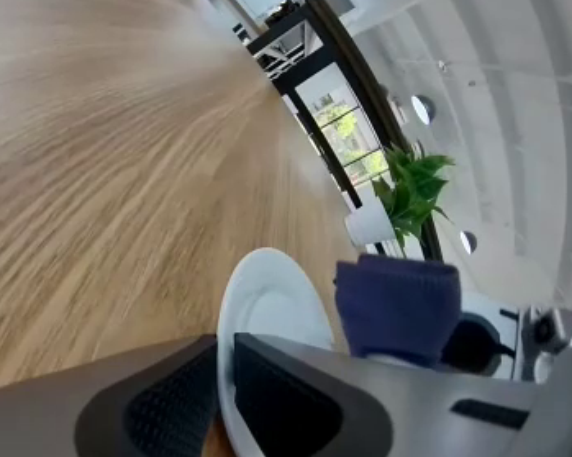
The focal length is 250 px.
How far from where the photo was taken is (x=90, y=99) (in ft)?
0.297

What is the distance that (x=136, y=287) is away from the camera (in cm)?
8.5

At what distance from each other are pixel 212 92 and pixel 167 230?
187 millimetres

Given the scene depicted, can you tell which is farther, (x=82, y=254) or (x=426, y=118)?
(x=426, y=118)

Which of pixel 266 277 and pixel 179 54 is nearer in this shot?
pixel 266 277

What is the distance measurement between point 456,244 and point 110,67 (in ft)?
22.980

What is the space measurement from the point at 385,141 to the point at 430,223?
0.398m

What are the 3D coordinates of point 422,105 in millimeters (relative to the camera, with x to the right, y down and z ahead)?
(2230, -1884, 3613)

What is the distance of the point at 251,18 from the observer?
118.6 centimetres

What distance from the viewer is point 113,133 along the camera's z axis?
9.9 cm

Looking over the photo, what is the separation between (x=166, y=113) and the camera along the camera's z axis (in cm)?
14.4

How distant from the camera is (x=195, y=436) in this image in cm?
7.4

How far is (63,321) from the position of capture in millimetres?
55

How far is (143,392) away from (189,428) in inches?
1.27

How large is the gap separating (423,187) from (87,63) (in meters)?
0.608

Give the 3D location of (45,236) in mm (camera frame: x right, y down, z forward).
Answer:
(-78, 4, 57)

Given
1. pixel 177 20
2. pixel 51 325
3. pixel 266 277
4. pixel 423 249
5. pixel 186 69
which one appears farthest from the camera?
pixel 423 249

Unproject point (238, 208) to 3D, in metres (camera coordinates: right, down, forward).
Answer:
(-0.035, -0.015, 0.182)

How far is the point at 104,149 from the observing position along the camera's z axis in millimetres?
90

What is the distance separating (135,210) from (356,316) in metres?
0.143

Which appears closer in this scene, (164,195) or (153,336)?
(153,336)

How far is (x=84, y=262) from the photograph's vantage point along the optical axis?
6.8 cm

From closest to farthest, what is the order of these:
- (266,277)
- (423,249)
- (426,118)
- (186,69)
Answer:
(266,277) → (186,69) → (423,249) → (426,118)
